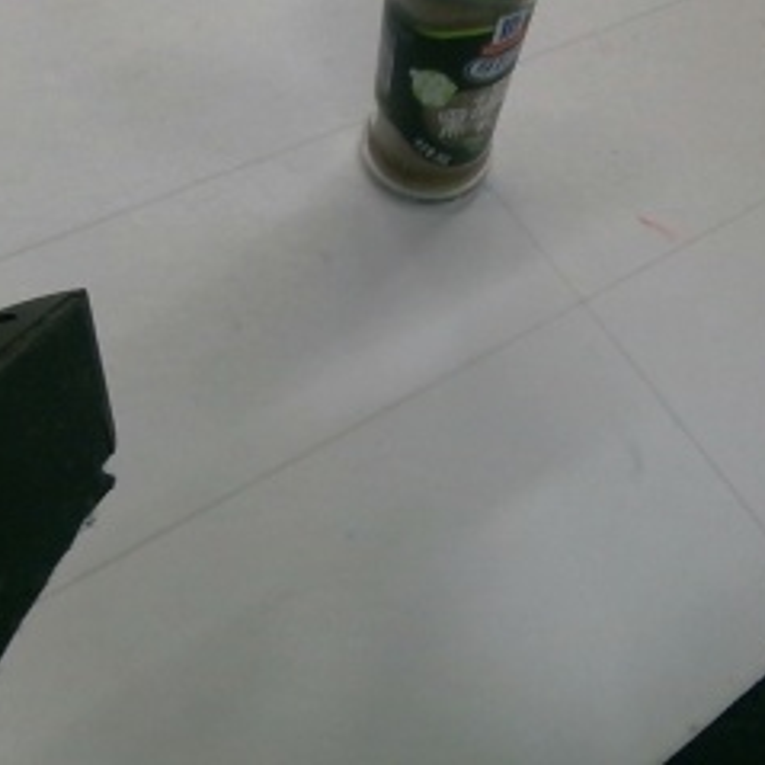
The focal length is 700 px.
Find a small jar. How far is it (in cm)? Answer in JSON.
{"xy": [452, 36], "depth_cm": 16.3}
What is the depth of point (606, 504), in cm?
18.4
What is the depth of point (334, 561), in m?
0.168
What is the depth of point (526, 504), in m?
0.181
